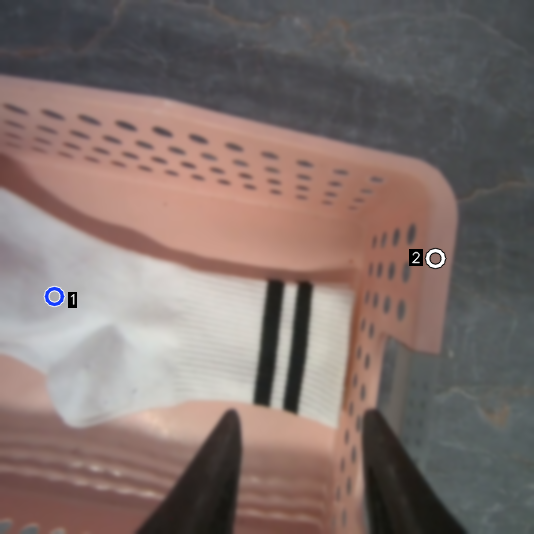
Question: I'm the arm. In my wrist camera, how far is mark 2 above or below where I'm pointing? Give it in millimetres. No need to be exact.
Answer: up: 40 millimetres

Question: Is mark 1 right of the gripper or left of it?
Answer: left

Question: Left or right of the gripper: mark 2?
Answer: right

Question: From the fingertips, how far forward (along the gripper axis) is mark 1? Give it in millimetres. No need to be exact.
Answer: 79 millimetres

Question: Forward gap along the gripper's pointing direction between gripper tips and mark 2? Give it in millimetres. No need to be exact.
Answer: 35 millimetres

